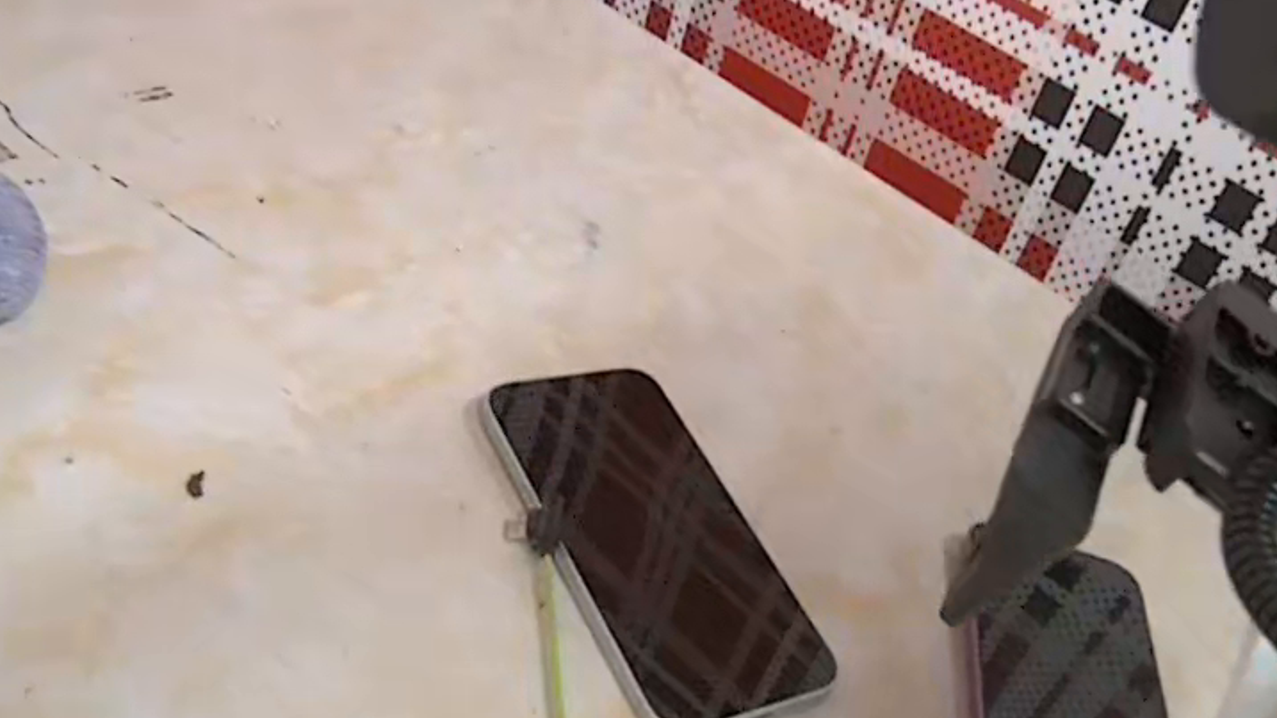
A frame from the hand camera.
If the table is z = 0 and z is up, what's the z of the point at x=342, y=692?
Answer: 0.0 centimetres
